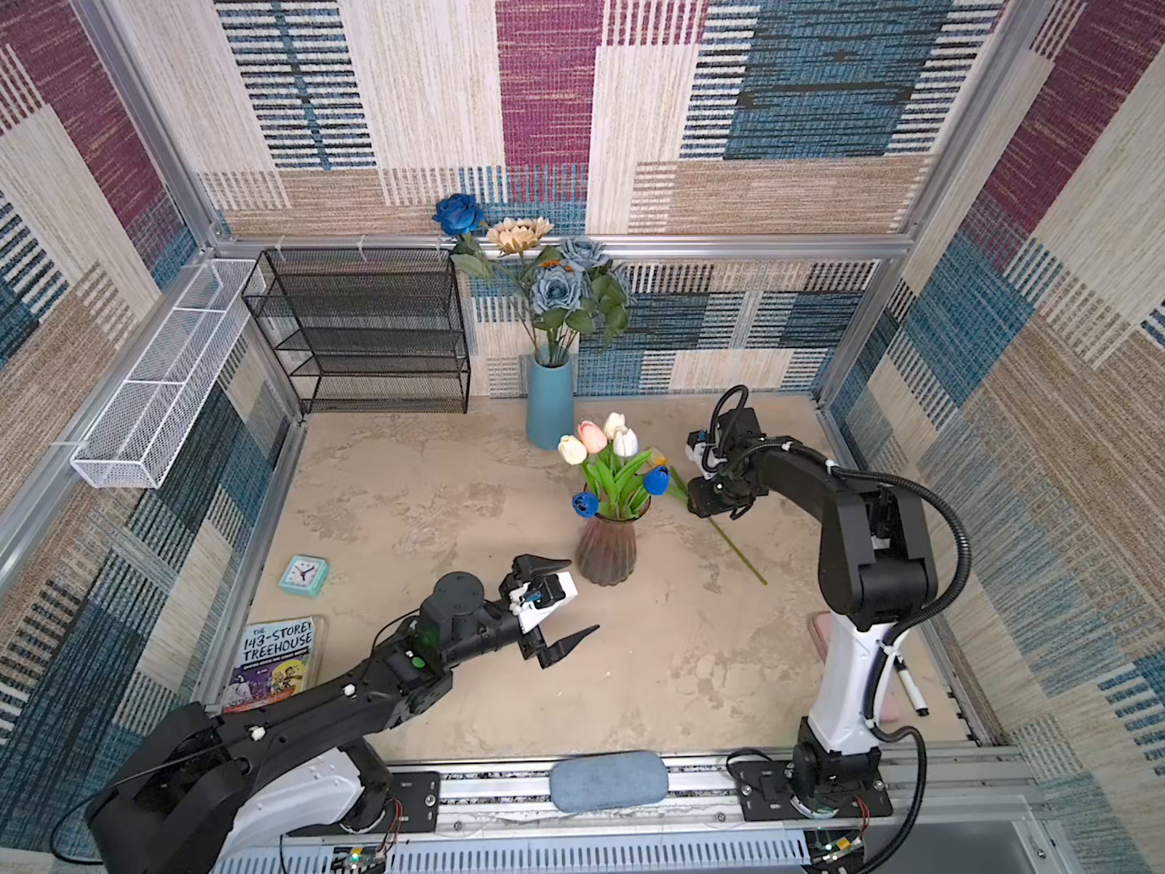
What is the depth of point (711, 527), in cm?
103.4
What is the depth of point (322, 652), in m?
0.876
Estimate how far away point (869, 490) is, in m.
0.590
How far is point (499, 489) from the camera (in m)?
1.086
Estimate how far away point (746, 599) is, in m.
0.944
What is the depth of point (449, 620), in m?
0.591
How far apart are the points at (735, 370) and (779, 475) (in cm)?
58.6
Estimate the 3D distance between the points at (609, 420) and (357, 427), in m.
0.631
